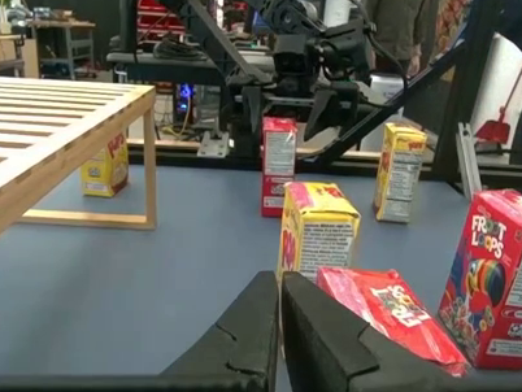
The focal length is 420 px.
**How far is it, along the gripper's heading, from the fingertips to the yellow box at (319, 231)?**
Close to 16.4 cm.

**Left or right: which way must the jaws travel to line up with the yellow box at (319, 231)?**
Looks like right.

